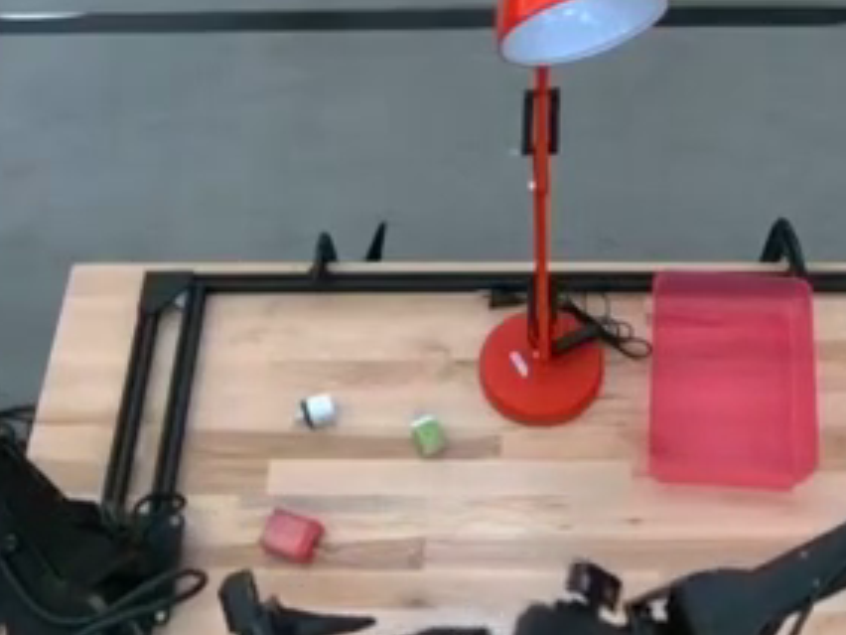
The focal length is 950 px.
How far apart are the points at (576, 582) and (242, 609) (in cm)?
33.0
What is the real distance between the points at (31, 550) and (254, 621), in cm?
17.0
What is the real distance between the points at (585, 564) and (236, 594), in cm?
34.5
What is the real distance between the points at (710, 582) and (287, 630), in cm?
31.1
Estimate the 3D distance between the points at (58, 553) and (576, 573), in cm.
48.0
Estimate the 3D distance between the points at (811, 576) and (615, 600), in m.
0.240
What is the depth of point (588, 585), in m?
0.866
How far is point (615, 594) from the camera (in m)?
0.883
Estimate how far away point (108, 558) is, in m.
0.904
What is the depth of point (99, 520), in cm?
89.7
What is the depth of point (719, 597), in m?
0.712
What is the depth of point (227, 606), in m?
0.637
